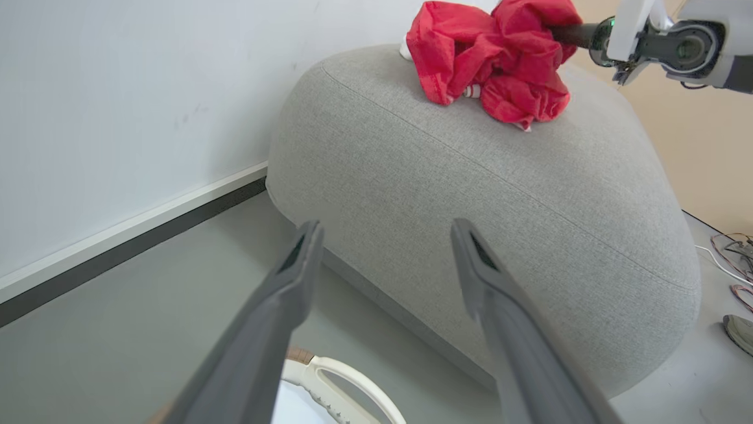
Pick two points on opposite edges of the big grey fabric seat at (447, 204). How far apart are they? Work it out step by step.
Actual size ≈ 54.8 cm
Endpoints: (268, 170), (695, 251)
Size in the image = √((695 − 268)² + (251 − 170)²) = 435 px
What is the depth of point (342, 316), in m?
0.52
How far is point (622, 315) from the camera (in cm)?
30.3
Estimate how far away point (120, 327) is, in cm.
40.0
